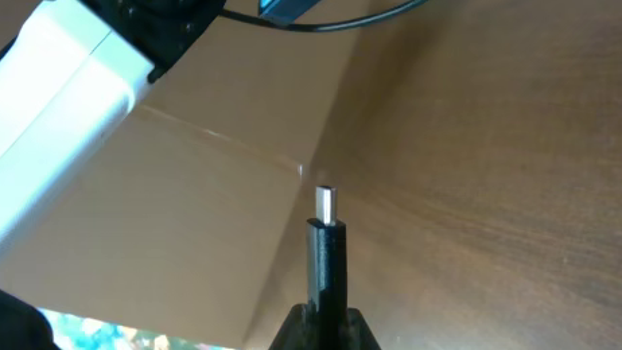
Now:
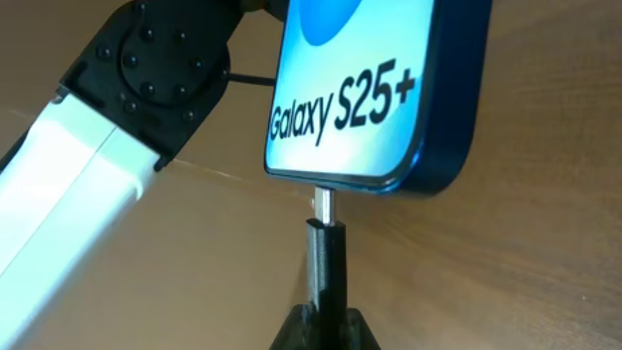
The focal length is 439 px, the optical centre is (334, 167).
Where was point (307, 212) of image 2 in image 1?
[297, 179]
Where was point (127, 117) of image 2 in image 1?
[123, 22]
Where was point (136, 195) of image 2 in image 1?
[128, 107]
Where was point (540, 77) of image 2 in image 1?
[540, 45]
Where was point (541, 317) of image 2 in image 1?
[522, 279]
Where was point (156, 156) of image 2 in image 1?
[151, 66]
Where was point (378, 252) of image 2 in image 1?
[363, 217]
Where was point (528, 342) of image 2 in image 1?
[506, 303]
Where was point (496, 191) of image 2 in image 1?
[486, 158]
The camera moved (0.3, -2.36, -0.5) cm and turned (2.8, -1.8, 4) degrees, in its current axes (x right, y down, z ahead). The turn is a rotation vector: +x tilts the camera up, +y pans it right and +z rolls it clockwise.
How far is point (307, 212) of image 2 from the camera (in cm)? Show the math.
In image 1: (297, 179)
Lens distortion: small
With the camera's turn undone = (297, 179) rotated by (-2.8, 1.8, -4) degrees = (312, 203)
Parallax in y = 203 - 212 = -9 px, too small to triangulate
Depth by eye: about 92.5 cm
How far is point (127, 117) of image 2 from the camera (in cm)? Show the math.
In image 1: (123, 22)
Lens distortion: small
With the camera's turn undone = (123, 22) rotated by (-2.8, 1.8, -4) degrees = (134, 61)
Parallax in y = 61 - 117 = -56 px
Pixels from centre = 61 - 167 = -106 px
Depth = (focal length * move down - pixels from centre * move ahead) / parallax = (439 * (-2.36) - (-106) * (-0.5)) / (-56) = (-1036.04 - 53) / (-56) = -1089.04 / (-56) = 19.4 cm
